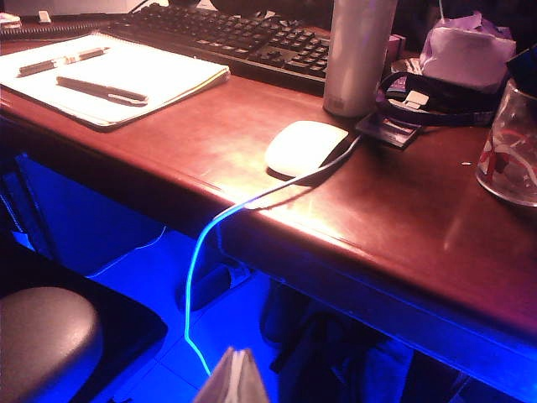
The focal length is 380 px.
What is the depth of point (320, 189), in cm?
34.4
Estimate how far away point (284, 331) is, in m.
1.085
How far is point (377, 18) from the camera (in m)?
0.402
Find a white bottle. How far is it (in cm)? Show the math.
Position in the image: (362, 23)
Edge pixels: (329, 53), (384, 60)
Span in pixels = √((384 - 329)² + (60 - 53)²) = 55 px
Physical span ≈ 6.3 cm
Distance from the camera = focal length × physical span / span in pixels = 380 × 6.3 / 55 = 43.5 cm
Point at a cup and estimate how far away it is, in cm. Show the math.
Position in the image: (506, 172)
Edge pixels: (506, 86), (506, 199)
Span in pixels = 199 - 86 = 113 px
Physical span ≈ 9.6 cm
Distance from the camera = focal length × physical span / span in pixels = 380 × 9.6 / 113 = 32.3 cm
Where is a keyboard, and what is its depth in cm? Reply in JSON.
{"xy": [265, 50], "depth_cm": 58.4}
